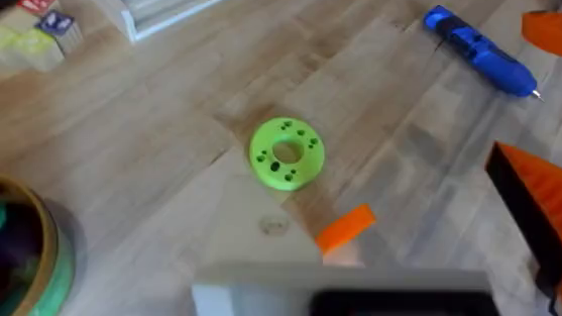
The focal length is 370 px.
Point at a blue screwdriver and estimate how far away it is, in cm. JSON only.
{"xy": [479, 48], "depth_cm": 58.1}
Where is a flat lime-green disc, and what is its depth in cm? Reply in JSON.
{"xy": [286, 152], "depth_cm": 45.3}
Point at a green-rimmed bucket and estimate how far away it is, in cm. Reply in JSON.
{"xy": [29, 249], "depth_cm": 30.2}
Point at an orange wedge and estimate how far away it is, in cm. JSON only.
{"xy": [346, 227], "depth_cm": 35.9}
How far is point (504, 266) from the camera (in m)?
0.453
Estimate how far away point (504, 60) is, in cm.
57.2
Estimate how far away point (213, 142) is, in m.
0.442
